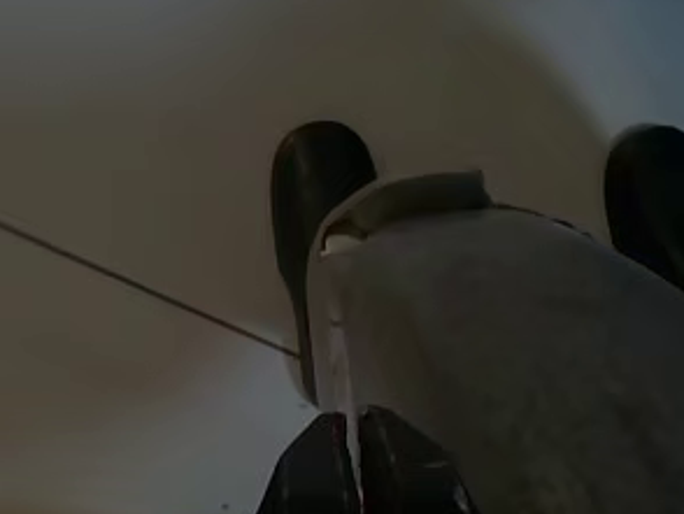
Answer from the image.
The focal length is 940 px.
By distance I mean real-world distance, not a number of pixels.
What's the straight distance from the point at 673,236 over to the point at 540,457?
Around 50.8 centimetres.
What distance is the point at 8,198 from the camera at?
About 57.6 centimetres.
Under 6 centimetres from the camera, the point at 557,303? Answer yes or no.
No.
